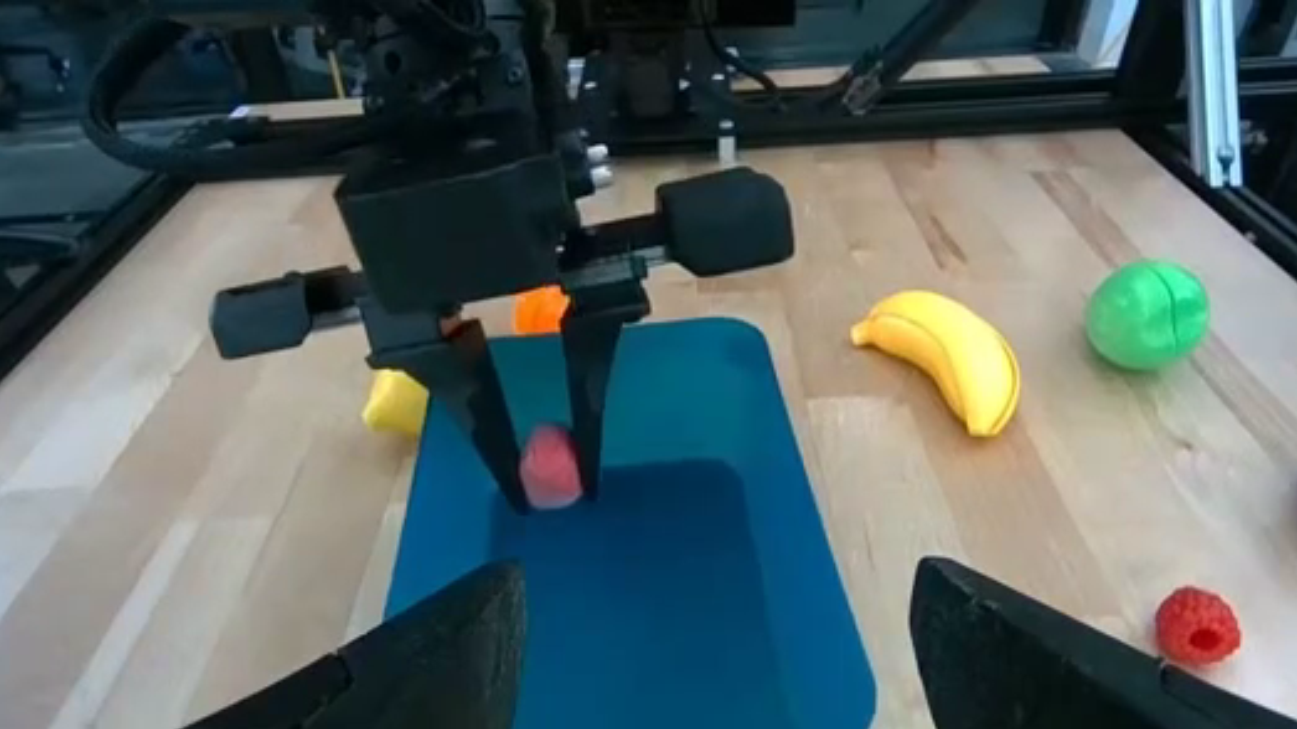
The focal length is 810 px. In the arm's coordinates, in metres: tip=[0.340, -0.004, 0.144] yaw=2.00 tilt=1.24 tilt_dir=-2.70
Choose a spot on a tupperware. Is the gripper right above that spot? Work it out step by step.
Tupperware: pixel (693, 618)
Spot straight below the gripper: below the image
Gap right in the image ~ -0.004 m
Gap up in the image ~ 0.115 m
Image right, in the arm's axes = (cos(yaw), sin(yaw)) = (cos(2.00), sin(2.00)) = (-0.416, 0.909)
Image up, in the arm's axes = (-sin(yaw), cos(yaw)) = (-0.909, -0.416)
Move = gap right * image right + gap up * image up = -0.004 * (-0.416, 0.909) + 0.115 * (-0.909, -0.416) = (-0.103, -0.051) m
Target = tip + move = (0.340, -0.004) + (-0.103, -0.051) = (0.237, -0.055) m
Length of the move = sqrt((-0.103)**2 + (-0.051)**2) = 0.115 m
Lined up (within 0.02 m)? 0.115 >= 0.02, so no
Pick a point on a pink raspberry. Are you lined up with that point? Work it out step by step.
Pink raspberry: pixel (549, 467)
Spot straight below the gripper: below the image
Gap right in the image ~ -0.053 m
Gap up in the image ~ 0.145 m
Image right, in the arm's axes = (cos(yaw), sin(yaw)) = (cos(2.00), sin(2.00)) = (-0.416, 0.909)
Image up, in the arm's axes = (-sin(yaw), cos(yaw)) = (-0.909, -0.416)
Move = gap right * image right + gap up * image up = -0.053 * (-0.416, 0.909) + 0.145 * (-0.909, -0.416) = (-0.110, -0.108) m
Target = tip + move = (0.340, -0.004) + (-0.110, -0.108) = (0.230, -0.112) m
Length of the move = sqrt((-0.110)**2 + (-0.108)**2) = 0.154 m
Lined up (within 0.02 m)? 0.154 >= 0.02, so no
